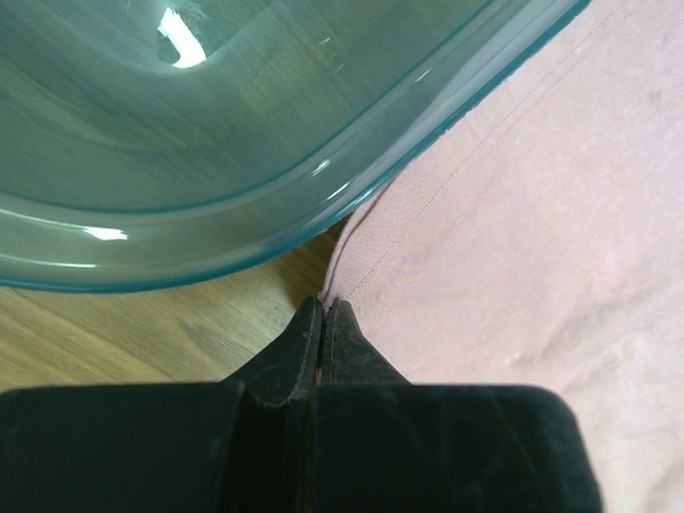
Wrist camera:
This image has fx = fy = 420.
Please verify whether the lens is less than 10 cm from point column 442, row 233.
no
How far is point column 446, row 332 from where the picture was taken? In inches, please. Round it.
roughly 8 in
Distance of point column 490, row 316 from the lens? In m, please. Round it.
roughly 0.21 m
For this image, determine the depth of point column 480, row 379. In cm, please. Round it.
roughly 22 cm
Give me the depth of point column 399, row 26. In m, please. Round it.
roughly 0.16 m
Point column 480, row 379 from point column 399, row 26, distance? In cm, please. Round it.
roughly 17 cm
